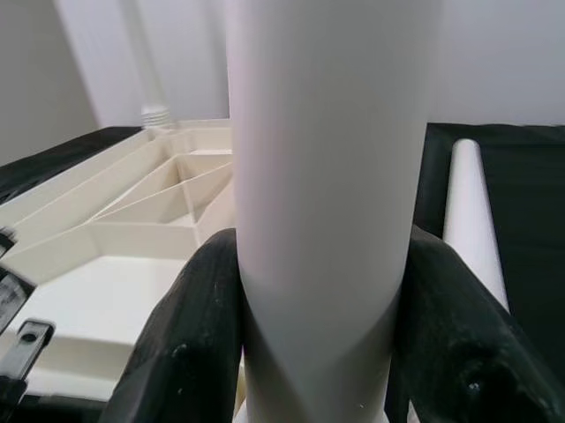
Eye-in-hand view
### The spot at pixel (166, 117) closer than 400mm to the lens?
nope

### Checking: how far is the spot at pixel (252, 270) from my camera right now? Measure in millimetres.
65

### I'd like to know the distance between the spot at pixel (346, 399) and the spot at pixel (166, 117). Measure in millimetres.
561

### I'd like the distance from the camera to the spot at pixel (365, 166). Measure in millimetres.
56

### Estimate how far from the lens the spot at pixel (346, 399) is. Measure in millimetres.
71

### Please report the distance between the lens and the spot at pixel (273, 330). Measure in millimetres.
67

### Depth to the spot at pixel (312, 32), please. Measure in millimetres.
53

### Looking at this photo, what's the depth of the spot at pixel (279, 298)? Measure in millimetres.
63

